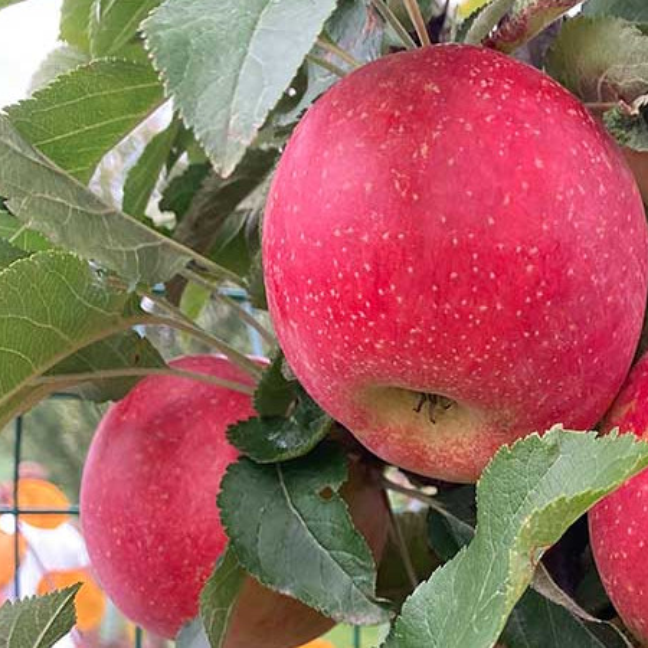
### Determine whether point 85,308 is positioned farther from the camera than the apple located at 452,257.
Yes.

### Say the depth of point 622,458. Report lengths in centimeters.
I'd estimate 26.9 cm.

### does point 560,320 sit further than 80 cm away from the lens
No.

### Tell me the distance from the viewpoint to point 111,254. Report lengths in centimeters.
About 35.7 cm from the camera.

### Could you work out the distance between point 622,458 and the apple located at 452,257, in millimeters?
57 mm or so.

